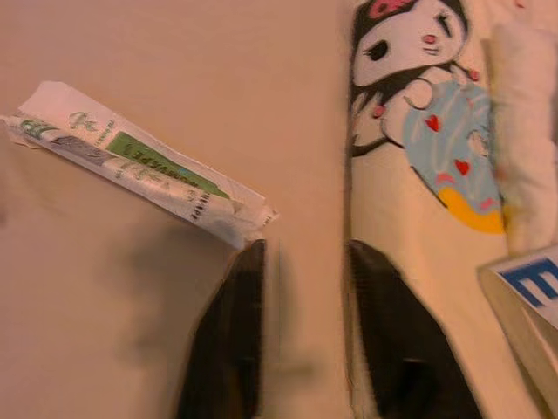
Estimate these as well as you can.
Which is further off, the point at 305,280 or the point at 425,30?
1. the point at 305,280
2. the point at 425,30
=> 2
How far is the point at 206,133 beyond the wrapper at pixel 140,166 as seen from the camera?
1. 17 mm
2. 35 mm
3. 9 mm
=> 2
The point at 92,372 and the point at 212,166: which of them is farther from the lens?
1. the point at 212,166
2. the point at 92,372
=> 1
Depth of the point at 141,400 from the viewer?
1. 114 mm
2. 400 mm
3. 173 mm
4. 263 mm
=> 3
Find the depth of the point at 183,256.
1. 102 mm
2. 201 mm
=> 2
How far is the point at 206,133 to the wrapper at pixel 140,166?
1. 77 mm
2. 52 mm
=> 2
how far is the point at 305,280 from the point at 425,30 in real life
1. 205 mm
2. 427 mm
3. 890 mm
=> 1
